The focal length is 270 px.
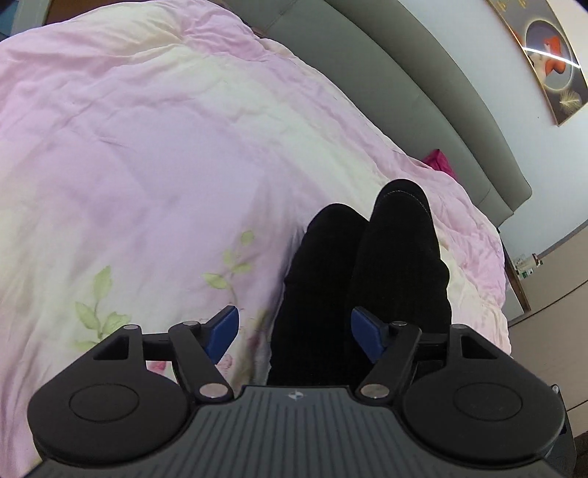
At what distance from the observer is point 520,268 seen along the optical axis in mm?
1395

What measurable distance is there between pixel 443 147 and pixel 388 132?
295mm

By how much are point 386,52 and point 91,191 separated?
1202 mm

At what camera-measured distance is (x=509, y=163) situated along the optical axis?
1.132m

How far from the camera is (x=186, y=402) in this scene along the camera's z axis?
53mm

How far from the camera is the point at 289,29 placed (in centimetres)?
85.2

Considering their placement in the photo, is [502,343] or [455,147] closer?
[502,343]

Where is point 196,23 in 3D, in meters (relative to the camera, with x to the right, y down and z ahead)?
(-0.244, -0.549, 0.480)

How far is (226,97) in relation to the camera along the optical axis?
415 millimetres

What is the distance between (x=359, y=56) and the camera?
90.6cm

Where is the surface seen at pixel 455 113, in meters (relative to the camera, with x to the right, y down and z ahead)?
(0.766, -0.627, 1.031)

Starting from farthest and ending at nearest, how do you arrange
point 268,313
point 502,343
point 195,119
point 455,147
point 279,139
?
point 455,147 → point 502,343 → point 279,139 → point 195,119 → point 268,313

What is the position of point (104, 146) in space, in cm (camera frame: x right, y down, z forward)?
(-20.3, -10.5, 22.6)

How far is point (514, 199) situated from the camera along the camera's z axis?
1.243 meters

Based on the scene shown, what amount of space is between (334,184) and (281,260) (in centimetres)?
24.0

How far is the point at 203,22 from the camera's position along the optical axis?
0.496 meters

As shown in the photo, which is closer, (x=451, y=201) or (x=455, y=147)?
(x=451, y=201)

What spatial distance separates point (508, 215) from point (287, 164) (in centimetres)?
159.0

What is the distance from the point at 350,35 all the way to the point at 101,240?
115.9 cm

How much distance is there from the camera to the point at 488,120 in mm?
1028

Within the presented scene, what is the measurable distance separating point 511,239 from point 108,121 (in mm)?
2176

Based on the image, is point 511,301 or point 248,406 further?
point 511,301

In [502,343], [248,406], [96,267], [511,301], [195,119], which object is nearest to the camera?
[248,406]
